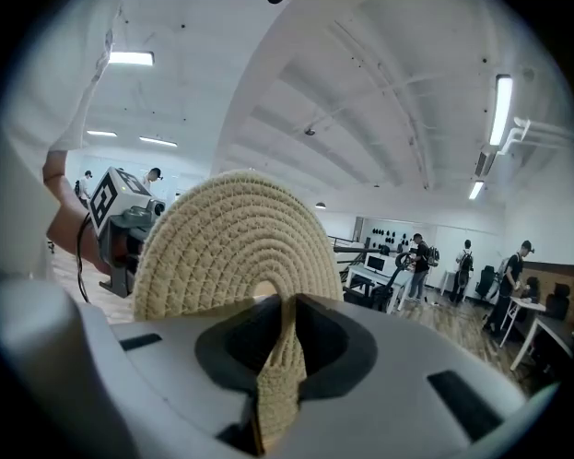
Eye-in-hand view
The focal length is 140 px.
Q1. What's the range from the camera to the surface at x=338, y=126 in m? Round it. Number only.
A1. 2.7

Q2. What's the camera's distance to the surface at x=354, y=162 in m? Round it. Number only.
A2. 4.2

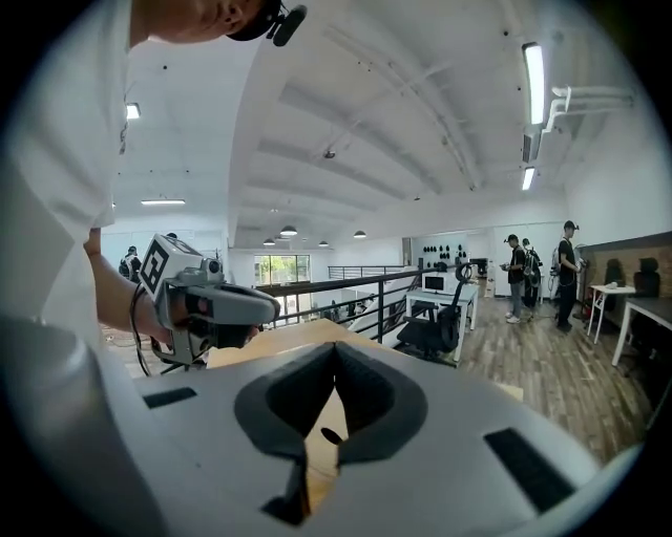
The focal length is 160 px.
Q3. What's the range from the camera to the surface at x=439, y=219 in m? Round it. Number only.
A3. 5.0

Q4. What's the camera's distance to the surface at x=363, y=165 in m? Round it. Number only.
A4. 3.7

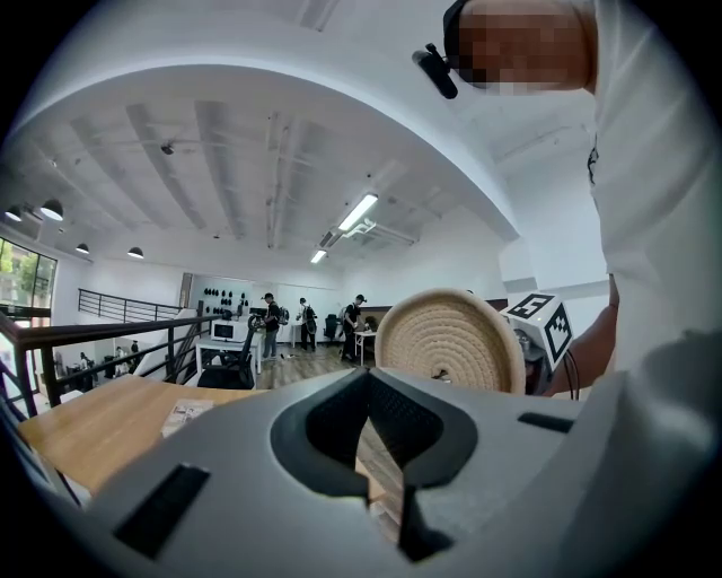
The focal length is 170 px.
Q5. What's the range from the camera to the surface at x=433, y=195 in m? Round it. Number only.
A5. 2.5

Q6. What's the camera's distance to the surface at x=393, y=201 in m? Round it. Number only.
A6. 2.4

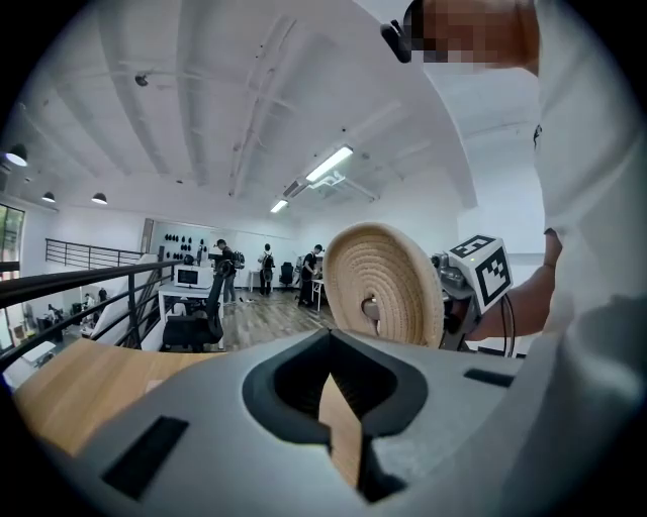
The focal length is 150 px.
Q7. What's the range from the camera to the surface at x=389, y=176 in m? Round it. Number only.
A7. 2.8

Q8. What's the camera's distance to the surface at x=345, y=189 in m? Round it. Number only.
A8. 3.0

